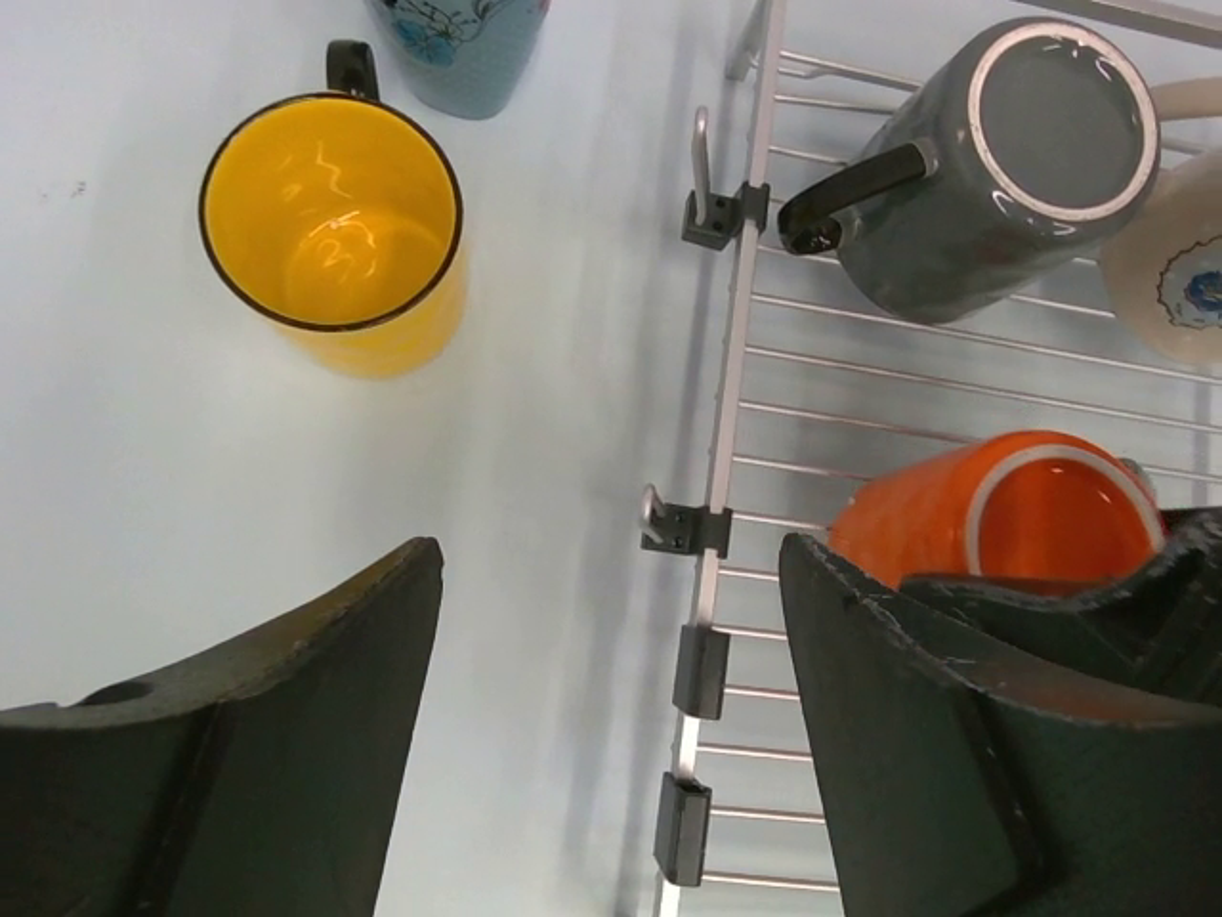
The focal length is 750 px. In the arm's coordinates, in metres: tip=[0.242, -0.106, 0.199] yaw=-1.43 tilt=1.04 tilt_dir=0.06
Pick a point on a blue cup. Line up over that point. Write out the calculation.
Blue cup: pixel (468, 48)
Spot straight below the gripper: (551, 568)
Error right in the image ≈ -0.039 m
Error up in the image ≈ 0.198 m
Image right, in the arm's axes = (cos(yaw), sin(yaw)) = (cos(-1.43), sin(-1.43)) = (0.140, -0.990)
Image up, in the arm's axes = (-sin(yaw), cos(yaw)) = (0.990, 0.140)
Move = error right * image right + error up * image up = -0.039 * (0.140, -0.990) + 0.198 * (0.990, 0.140) = (0.191, 0.066) m
Goal = tip + move = (0.242, -0.106) + (0.191, 0.066) = (0.433, -0.040) m
Distance to move = sqrt(0.191^2 + 0.066^2) = 0.202 m
Already lined up (within 0.02 m)? 0.202 >= 0.02, so no
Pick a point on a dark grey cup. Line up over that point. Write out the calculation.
Dark grey cup: pixel (1020, 157)
Spot straight below the gripper: (551, 568)
Error right in the image ≈ 0.147 m
Error up in the image ≈ 0.133 m
Image right, in the arm's axes = (cos(yaw), sin(yaw)) = (cos(-1.43), sin(-1.43)) = (0.140, -0.990)
Image up, in the arm's axes = (-sin(yaw), cos(yaw)) = (0.990, 0.140)
Move = error right * image right + error up * image up = 0.147 * (0.140, -0.990) + 0.133 * (0.990, 0.140) = (0.152, -0.127) m
Goal = tip + move = (0.242, -0.106) + (0.152, -0.127) = (0.394, -0.233) m
Distance to move = sqrt(0.152^2 + (-0.127)^2) = 0.198 m
Already lined up (within 0.02 m)? 0.198 >= 0.02, so no
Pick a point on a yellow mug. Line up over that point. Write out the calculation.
Yellow mug: pixel (329, 195)
Spot straight below the gripper: (551, 568)
Error right in the image ≈ -0.096 m
Error up in the image ≈ 0.153 m
Image right, in the arm's axes = (cos(yaw), sin(yaw)) = (cos(-1.43), sin(-1.43)) = (0.140, -0.990)
Image up, in the arm's axes = (-sin(yaw), cos(yaw)) = (0.990, 0.140)
Move = error right * image right + error up * image up = -0.096 * (0.140, -0.990) + 0.153 * (0.990, 0.140) = (0.138, 0.116) m
Goal = tip + move = (0.242, -0.106) + (0.138, 0.116) = (0.380, 0.010) m
Distance to move = sqrt(0.138^2 + 0.116^2) = 0.180 m
Already lined up (within 0.02 m)? 0.180 >= 0.02, so no
